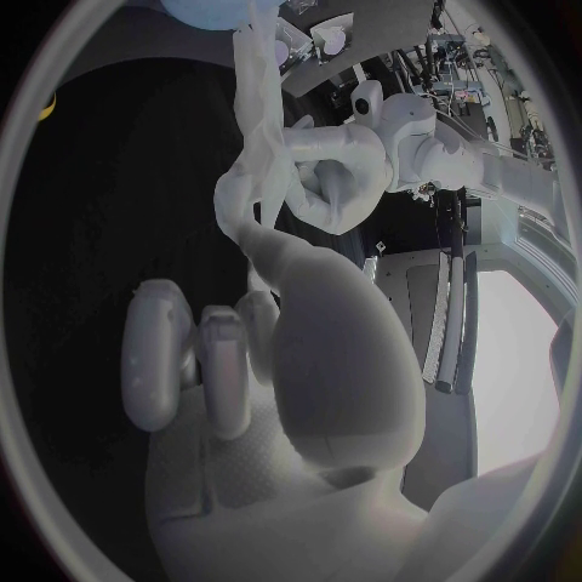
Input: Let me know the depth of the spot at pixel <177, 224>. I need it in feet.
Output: 1.5
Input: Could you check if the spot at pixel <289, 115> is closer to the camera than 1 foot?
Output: Nope
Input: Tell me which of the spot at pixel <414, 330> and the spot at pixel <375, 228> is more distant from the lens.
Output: spot at pixel <375, 228>
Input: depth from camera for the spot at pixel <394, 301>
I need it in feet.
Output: 5.2
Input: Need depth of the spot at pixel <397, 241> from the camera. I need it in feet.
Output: 7.0
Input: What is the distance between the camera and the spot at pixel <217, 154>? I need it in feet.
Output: 1.8
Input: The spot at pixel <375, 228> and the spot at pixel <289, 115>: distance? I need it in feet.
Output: 6.2
